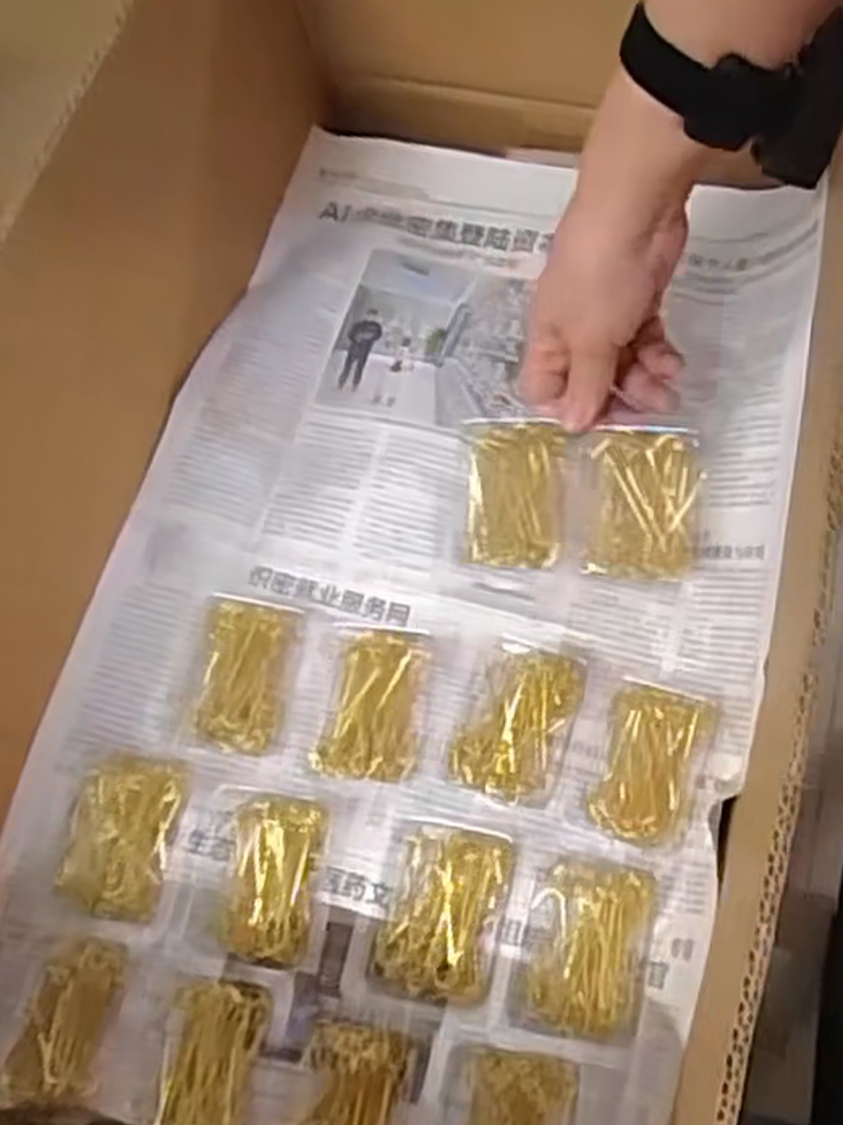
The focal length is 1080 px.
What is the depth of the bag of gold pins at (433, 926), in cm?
49.2
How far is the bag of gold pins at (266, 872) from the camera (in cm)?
50.8
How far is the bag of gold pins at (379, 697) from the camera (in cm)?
52.8
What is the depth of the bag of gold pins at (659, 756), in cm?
51.4
